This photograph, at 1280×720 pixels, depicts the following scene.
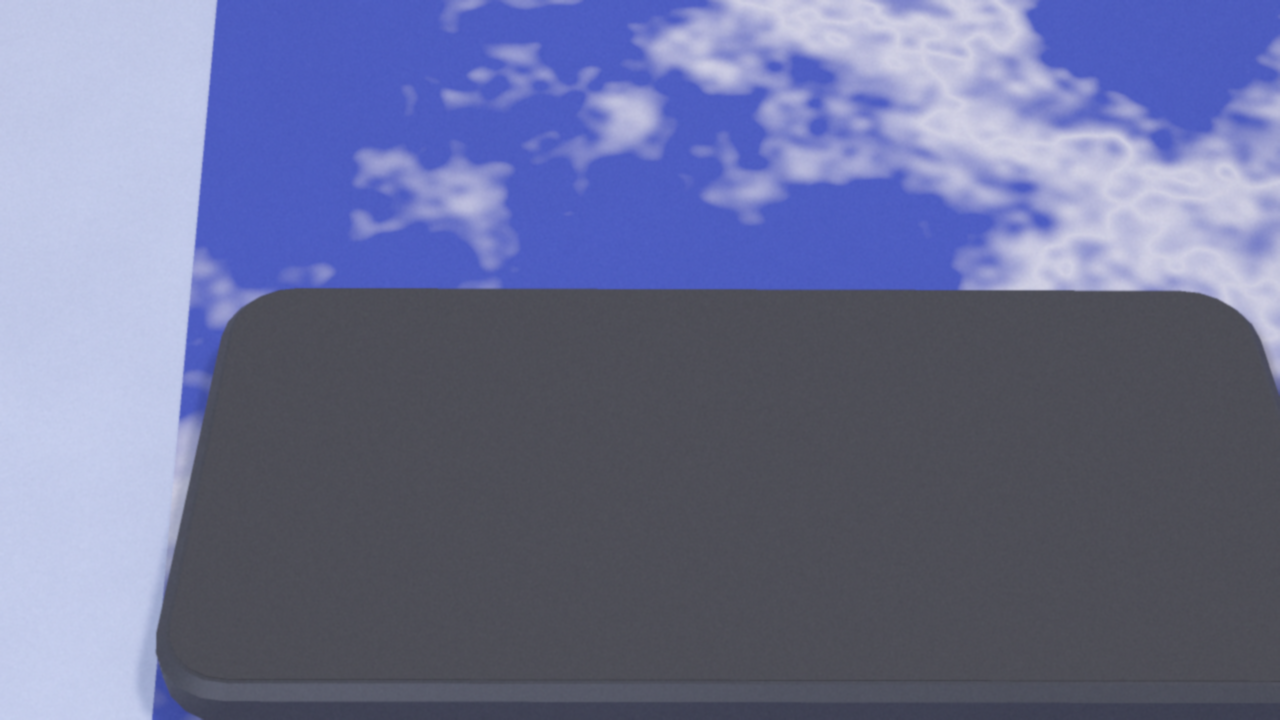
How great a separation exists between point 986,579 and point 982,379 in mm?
35

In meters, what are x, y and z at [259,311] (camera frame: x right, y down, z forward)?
(-0.054, -0.007, 0.264)

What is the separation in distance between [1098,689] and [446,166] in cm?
13.6

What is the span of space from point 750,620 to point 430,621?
0.039m

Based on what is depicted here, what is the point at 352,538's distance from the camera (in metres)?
0.235

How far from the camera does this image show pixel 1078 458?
246mm

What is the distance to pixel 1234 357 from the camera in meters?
0.259

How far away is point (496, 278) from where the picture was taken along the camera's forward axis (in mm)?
281

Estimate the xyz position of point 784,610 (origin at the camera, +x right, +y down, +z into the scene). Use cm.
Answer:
(1.8, 3.1, 22.8)

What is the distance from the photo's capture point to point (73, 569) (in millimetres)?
242

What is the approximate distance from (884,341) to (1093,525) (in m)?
0.041

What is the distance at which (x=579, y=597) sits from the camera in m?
0.229

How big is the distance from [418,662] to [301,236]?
8.9cm

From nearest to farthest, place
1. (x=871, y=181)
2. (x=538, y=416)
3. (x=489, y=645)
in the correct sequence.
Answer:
(x=489, y=645)
(x=538, y=416)
(x=871, y=181)

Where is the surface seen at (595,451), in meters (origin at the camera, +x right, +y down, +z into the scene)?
(-0.006, 0.012, 0.246)

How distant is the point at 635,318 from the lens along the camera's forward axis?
26.4 cm

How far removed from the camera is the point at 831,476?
0.243m

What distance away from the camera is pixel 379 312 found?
0.264 m

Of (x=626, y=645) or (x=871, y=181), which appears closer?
(x=626, y=645)

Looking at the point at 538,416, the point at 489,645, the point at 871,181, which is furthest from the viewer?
the point at 871,181

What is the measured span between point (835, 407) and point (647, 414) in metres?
0.025

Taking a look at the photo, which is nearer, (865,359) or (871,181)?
(865,359)

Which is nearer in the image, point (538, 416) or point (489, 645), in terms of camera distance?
point (489, 645)
